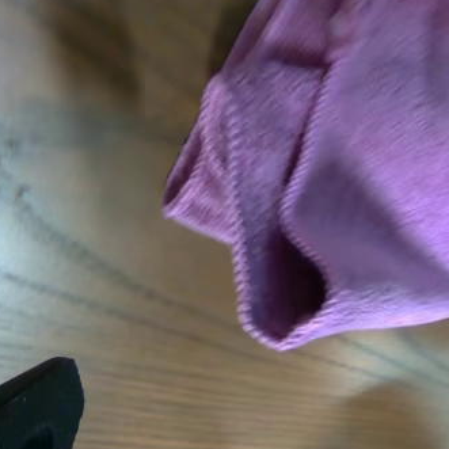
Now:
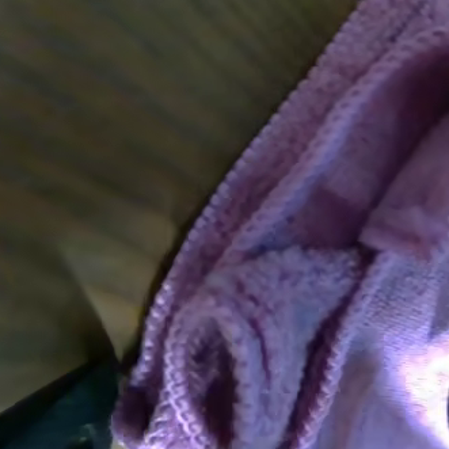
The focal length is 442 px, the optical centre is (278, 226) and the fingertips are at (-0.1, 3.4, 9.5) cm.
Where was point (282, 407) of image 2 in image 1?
[272, 148]
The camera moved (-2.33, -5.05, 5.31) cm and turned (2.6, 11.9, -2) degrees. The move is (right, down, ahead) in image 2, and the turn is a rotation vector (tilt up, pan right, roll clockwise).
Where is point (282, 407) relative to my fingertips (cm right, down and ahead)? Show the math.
Match in image 1: (272, 148)
Lens distortion: small
Without the rotation = (272, 148) rotated by (-2.6, -11.9, 2) degrees = (181, 165)
Parallax in y = 165 − 407 = -242 px
Pixels from centre = 165 − 226 = -61 px
Depth = (focal length × move down − pixels from centre × move ahead) ÷ parallax = (442 × (-5.05) − (-61) × 5.31) ÷ (-242) = (-2232.1 − (-323.91)) ÷ (-242) = -1908.19 ÷ (-242) = 7.9 cm
Right of the camera = (x − centre x) × depth ÷ focal length = (282 − 278) × 7.9 ÷ 442 = 0.1 cm
Down from the camera = (y − centre y) × depth ÷ focal length = (407 − 226) × 7.9 ÷ 442 = 3.2 cm
Offset = (right, down, depth) − fingertips = (0.1, 3.2, 7.9) − (-0.1, 3.4, 9.5) = (0.2, -0.2, -1.6) cm
Between the fingers? yes
